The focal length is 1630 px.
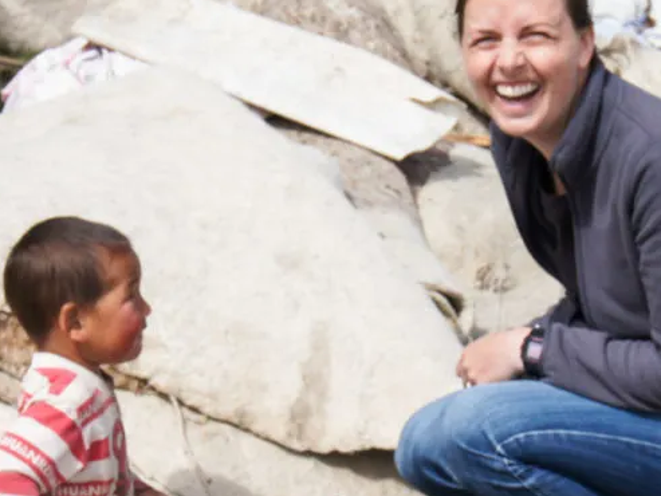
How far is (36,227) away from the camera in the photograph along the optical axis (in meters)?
3.21

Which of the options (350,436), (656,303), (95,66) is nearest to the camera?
(656,303)

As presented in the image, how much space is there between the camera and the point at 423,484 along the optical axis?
3372 millimetres

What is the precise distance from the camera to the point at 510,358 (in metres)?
3.25

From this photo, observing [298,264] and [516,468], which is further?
[298,264]

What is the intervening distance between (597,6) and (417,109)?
2799 millimetres

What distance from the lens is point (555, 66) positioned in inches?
118

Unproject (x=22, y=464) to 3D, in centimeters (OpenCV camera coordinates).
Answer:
(-57, 40, 307)

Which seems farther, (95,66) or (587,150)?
(95,66)

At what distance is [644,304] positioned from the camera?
3021mm

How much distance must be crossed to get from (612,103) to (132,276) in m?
0.99

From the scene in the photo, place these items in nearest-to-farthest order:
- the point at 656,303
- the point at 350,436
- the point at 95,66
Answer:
the point at 656,303, the point at 350,436, the point at 95,66

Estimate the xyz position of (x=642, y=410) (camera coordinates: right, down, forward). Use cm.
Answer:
(59, 31, 304)

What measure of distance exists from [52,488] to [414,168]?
288 centimetres

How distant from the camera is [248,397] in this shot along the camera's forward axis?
12.6ft

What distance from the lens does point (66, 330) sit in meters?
3.18

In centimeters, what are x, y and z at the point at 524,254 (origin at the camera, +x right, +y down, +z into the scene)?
(66, 2, 548)

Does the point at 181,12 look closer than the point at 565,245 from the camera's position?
No

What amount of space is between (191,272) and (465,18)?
1.19 metres

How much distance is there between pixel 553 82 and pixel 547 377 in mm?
590

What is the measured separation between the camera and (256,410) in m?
3.83

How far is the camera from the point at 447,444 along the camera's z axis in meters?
3.19

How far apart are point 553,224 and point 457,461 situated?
1.66ft
